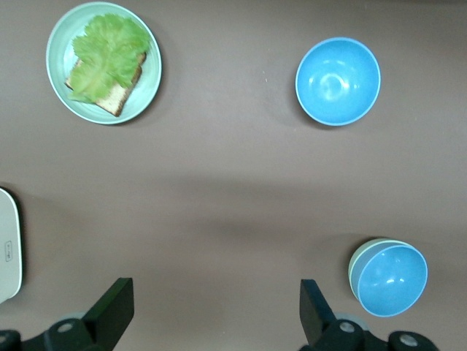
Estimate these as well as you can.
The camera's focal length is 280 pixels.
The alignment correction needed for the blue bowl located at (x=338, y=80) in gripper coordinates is 7.4 inches right and 8.0 inches up.
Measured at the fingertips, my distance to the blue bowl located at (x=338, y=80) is 17.5 inches.
